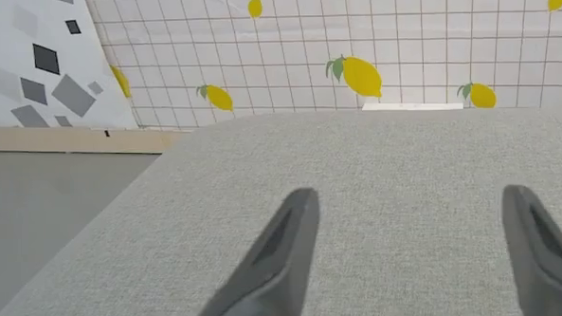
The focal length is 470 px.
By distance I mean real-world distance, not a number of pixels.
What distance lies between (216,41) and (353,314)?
912 millimetres

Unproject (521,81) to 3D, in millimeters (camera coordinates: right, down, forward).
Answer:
(496, -164, 886)

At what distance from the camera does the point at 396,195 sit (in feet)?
1.090

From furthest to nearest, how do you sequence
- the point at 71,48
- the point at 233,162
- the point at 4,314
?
the point at 71,48, the point at 233,162, the point at 4,314

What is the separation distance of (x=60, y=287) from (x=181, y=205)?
0.324 ft

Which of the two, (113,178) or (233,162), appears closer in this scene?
(233,162)

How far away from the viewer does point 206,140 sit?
513 mm

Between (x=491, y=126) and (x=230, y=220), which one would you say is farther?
(x=491, y=126)

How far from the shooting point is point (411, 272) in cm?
26.5

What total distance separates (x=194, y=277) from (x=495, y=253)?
191 mm

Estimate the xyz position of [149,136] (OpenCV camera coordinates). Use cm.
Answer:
(-32.7, -5.6, 129.4)

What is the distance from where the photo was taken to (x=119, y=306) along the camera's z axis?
314 mm

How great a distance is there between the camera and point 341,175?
37.7 centimetres

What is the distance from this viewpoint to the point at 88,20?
1.157 m

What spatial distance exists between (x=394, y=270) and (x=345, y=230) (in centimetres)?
5.4

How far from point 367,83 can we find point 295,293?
3.145 ft

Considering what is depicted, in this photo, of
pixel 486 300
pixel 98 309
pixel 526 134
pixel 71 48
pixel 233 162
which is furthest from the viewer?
pixel 71 48

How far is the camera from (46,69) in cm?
127.9

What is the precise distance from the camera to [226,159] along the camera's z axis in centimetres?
45.4

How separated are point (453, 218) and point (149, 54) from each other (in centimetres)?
99.2

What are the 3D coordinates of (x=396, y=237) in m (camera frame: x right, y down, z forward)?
(0.075, 0.052, 0.294)

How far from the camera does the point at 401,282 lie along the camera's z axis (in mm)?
261

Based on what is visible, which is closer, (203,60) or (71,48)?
(203,60)
